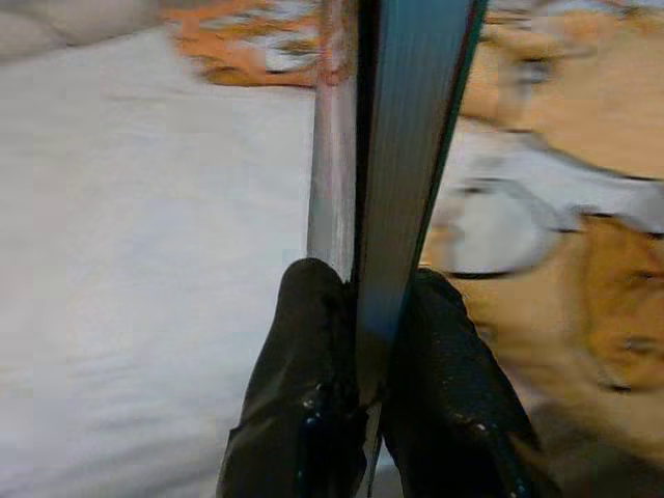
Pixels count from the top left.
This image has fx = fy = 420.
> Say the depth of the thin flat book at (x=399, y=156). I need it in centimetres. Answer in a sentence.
The distance between the lens and the thin flat book at (x=399, y=156) is 5.5 centimetres.
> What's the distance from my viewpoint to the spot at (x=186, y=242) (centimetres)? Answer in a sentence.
The picture puts the spot at (x=186, y=242) at a depth of 43.5 centimetres.
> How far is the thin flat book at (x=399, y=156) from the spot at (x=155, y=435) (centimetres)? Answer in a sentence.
The distance separating the thin flat book at (x=399, y=156) and the spot at (x=155, y=435) is roughly 35.2 centimetres.
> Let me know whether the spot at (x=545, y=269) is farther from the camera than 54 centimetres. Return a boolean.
false
